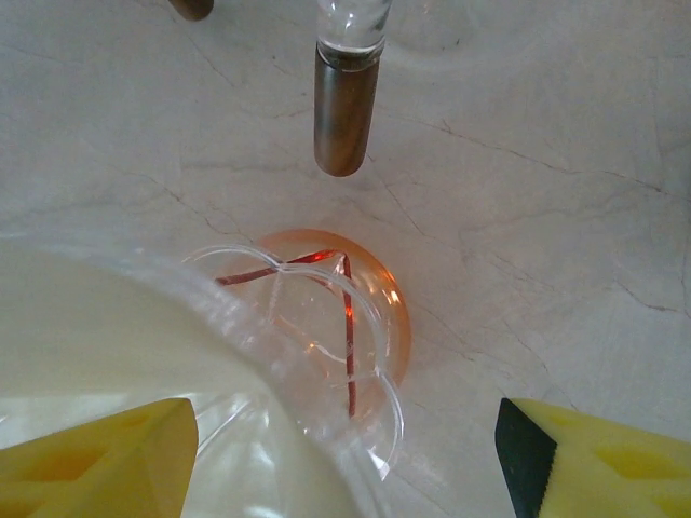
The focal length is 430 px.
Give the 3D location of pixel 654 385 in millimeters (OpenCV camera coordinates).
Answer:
(146, 58, 195)

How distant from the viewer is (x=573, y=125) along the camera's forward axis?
0.637 ft

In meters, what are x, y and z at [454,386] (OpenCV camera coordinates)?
(0.057, 0.064, 0.213)

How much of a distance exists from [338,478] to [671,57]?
0.810 ft

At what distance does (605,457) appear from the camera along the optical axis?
0.225 feet

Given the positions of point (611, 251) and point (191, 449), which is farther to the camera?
point (611, 251)

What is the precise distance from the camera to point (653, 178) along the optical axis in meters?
0.189

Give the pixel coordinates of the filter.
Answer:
[97, 325]

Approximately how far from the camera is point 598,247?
0.641 feet

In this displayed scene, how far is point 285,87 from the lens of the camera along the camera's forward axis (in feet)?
0.717

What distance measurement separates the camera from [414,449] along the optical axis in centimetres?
21.9

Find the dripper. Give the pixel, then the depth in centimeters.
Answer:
[323, 325], 22.1 centimeters

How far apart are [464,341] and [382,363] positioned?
43 millimetres

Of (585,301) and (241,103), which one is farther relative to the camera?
(241,103)

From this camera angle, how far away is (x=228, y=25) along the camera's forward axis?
22.2 cm

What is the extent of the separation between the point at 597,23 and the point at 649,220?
9.2 cm

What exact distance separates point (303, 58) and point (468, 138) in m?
0.092

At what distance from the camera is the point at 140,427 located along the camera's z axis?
7.6 cm

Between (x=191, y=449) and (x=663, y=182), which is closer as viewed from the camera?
(x=191, y=449)
